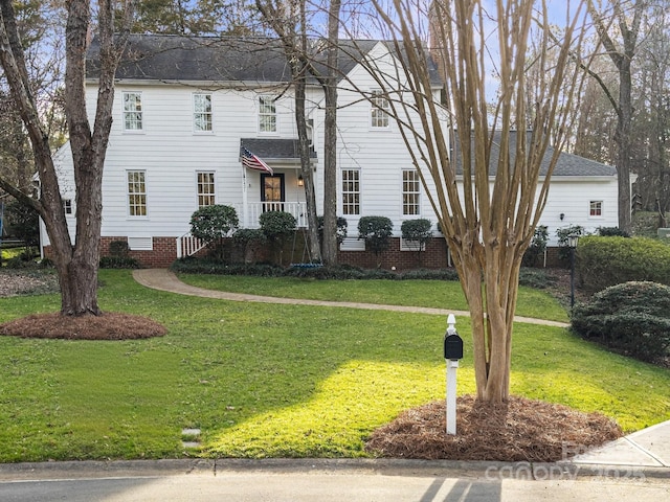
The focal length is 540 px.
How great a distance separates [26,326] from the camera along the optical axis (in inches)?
367

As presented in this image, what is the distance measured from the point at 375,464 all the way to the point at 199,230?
47.9 feet

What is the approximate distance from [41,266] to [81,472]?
56.2 feet

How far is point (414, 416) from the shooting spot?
5.41m

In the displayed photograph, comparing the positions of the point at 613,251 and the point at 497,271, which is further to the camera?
the point at 613,251

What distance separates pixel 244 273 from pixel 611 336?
1132 cm

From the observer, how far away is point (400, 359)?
828 cm

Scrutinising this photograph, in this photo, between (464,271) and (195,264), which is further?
(195,264)

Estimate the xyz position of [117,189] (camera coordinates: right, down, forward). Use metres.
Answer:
(-8.30, -2.34, 20.69)

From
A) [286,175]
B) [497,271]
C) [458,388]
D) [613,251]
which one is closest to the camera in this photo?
[497,271]

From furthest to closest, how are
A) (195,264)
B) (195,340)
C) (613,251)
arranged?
1. (195,264)
2. (613,251)
3. (195,340)

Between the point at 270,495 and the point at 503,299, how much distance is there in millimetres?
2827

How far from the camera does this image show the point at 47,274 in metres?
17.5

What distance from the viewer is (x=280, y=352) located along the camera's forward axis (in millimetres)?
8430

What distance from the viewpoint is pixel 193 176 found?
69.0ft

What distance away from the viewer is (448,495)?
4133 millimetres

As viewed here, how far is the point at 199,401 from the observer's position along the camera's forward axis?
236 inches

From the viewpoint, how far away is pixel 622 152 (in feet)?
68.2

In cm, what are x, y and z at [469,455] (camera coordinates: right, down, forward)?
(118, 180, 475)

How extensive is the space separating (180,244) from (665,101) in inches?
1205

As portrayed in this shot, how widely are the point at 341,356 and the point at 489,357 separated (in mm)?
3289

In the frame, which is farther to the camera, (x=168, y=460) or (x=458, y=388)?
(x=458, y=388)

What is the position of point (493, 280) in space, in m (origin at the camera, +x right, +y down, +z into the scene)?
(1.51, 0.28, 5.16)
